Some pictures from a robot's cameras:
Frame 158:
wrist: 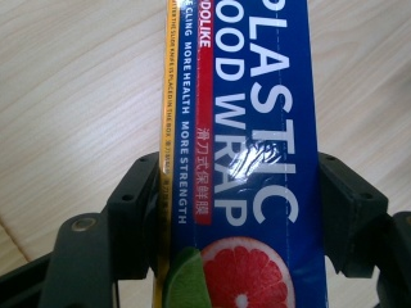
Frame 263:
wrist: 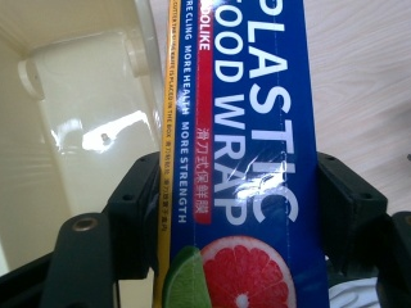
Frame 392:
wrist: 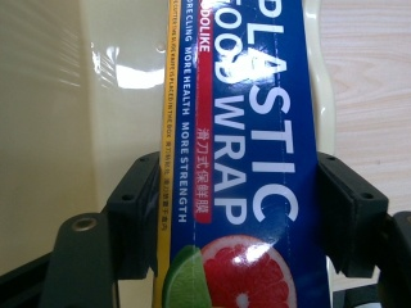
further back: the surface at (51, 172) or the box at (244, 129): The surface at (51, 172)
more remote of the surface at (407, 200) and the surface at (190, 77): The surface at (407, 200)
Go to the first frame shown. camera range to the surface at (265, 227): 0.086 metres
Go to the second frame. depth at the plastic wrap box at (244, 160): 0.091 metres
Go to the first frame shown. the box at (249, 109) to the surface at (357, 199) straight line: 0.044 metres
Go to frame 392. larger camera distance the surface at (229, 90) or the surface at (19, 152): The surface at (19, 152)
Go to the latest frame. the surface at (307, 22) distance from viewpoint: 0.141 metres
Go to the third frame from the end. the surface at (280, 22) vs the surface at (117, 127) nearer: The surface at (280, 22)
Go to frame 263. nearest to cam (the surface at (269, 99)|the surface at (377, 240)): The surface at (377, 240)
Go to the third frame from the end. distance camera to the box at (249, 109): 0.096 metres
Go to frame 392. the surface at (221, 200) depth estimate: 0.086 metres
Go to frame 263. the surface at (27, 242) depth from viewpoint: 0.254 metres
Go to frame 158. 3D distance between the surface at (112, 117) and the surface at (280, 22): 0.173 metres
